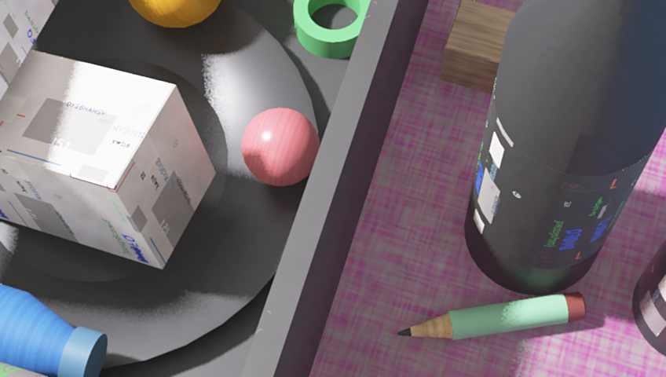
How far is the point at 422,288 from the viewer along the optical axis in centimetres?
60.3

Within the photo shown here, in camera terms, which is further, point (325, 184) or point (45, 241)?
point (45, 241)

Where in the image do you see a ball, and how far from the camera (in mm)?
[280,147], 579 mm

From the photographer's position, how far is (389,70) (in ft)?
1.906

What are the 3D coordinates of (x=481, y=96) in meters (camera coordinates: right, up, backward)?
(0.089, 0.055, -0.654)

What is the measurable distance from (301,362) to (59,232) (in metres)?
0.154

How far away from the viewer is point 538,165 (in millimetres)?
469

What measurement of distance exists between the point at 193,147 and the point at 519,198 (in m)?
0.174

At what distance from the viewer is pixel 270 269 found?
23.23 inches

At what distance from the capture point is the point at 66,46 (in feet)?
2.174

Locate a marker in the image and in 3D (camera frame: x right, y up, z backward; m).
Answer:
[503, 317], at (0.090, -0.068, -0.580)

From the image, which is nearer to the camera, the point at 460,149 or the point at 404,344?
the point at 404,344

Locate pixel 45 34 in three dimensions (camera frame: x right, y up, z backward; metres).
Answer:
(-0.174, 0.093, -0.663)

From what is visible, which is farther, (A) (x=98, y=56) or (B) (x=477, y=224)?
(A) (x=98, y=56)

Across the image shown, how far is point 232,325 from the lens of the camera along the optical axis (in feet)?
1.948

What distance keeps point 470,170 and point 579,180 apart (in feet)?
0.549

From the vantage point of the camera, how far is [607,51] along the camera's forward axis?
1.333 feet

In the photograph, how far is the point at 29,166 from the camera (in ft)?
1.738
